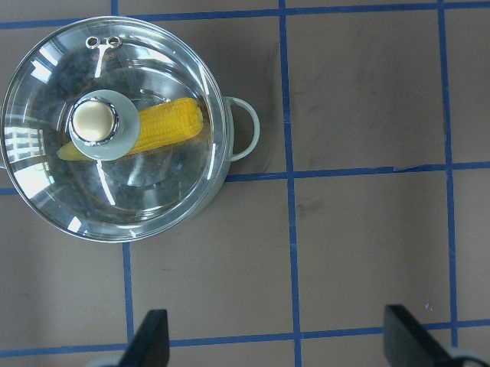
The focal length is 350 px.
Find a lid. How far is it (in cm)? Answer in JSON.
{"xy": [169, 192], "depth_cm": 45.3}
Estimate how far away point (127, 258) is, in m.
0.514
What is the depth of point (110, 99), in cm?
33.4
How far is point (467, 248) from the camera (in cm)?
52.6
